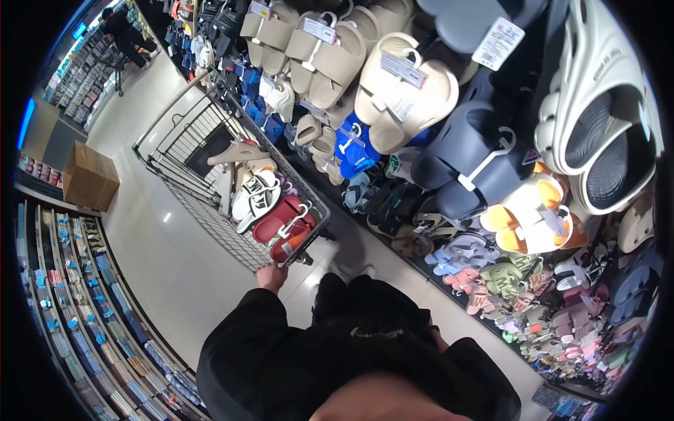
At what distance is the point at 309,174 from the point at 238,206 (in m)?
0.660

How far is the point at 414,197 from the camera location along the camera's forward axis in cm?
85.9

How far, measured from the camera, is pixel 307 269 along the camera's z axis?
1402 millimetres

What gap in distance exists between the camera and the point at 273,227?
78.6 centimetres

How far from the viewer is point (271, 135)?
1.144 meters

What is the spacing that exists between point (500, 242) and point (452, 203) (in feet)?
0.728

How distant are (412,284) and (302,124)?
1.326 metres

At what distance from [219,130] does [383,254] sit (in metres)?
1.260

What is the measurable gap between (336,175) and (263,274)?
2.119ft

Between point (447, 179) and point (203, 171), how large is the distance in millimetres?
1009

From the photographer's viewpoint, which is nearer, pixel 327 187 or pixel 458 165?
pixel 458 165

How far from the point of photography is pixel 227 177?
0.820 metres

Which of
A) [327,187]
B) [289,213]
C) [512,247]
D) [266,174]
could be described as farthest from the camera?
[327,187]

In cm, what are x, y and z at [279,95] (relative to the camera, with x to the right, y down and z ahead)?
(-25.5, -44.0, 76.2)

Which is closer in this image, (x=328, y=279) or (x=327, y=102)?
(x=327, y=102)

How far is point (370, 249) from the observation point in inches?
58.17

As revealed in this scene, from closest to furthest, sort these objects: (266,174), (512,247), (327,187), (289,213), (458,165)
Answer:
1. (458,165)
2. (512,247)
3. (289,213)
4. (266,174)
5. (327,187)

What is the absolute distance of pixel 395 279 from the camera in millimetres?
1458

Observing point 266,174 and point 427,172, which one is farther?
point 266,174

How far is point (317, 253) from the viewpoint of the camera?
56.45 inches

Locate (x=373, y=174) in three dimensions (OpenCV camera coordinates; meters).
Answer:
(0.155, -0.154, 1.059)

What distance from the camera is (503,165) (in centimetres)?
34.0

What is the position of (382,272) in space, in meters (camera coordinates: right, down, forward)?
(0.282, 0.474, 1.445)
